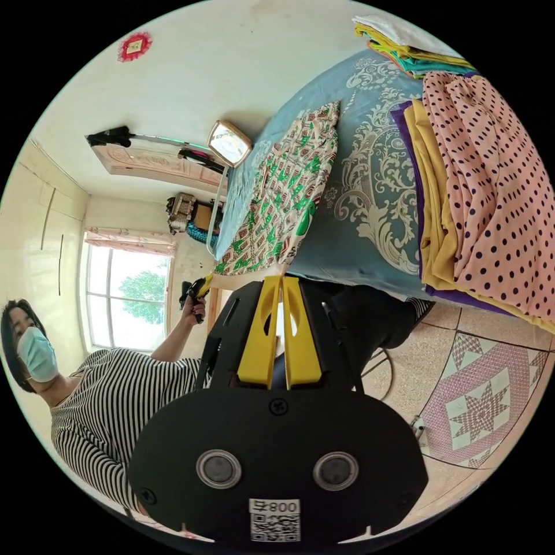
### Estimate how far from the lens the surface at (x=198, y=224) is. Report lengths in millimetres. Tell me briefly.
Relative to the camera, the surface at (x=198, y=224) sits at a depth of 2624 mm.

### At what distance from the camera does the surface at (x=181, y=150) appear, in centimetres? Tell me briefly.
Relative to the camera, the surface at (x=181, y=150) sits at a depth of 115.6 cm.

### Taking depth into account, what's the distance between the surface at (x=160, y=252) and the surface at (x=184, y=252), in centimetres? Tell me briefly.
Measured point to point, the surface at (x=160, y=252) and the surface at (x=184, y=252) are 54.9 cm apart.

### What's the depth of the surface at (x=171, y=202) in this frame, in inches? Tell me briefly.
The distance between the lens and the surface at (x=171, y=202) is 89.7 in.

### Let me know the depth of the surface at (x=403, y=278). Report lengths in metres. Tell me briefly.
The z-distance from the camera to the surface at (x=403, y=278) is 0.244 m.

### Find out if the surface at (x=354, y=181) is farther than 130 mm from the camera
yes

